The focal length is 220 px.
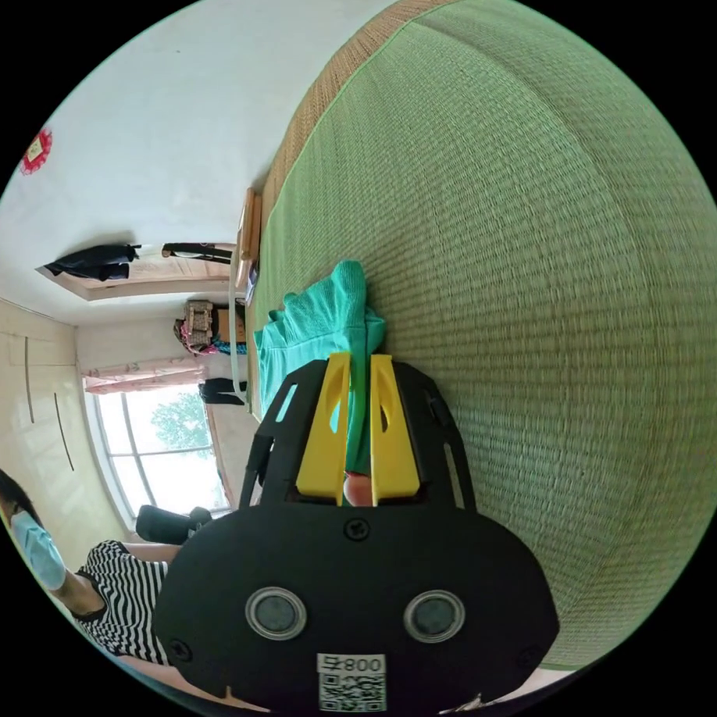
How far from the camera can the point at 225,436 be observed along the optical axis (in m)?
3.024

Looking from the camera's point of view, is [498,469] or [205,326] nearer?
[498,469]

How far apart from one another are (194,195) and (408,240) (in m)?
1.193

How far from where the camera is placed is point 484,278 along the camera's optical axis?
0.384 ft

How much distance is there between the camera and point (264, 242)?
2.290ft

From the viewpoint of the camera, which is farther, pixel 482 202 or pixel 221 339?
pixel 221 339

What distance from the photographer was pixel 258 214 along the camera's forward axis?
29.79 inches

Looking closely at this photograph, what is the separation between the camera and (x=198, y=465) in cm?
292.4

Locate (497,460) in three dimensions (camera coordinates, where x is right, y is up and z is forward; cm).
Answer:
(8.7, -6.4, 11.2)

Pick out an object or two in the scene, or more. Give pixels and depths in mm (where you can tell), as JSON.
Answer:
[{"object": "mat", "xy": [527, 252], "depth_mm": 91}, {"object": "cyan long sleeve", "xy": [316, 322]}, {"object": "window", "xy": [159, 440]}]

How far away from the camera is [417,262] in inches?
6.40

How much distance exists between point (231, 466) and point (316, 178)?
4.017 m

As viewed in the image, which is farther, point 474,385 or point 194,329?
point 194,329

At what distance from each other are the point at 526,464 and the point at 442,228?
0.548ft

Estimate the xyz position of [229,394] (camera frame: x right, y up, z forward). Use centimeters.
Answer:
(-199.3, -56.0, 302.0)

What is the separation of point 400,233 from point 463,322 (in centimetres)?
10.2

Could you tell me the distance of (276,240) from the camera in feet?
1.818

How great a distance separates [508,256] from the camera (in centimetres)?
10.2
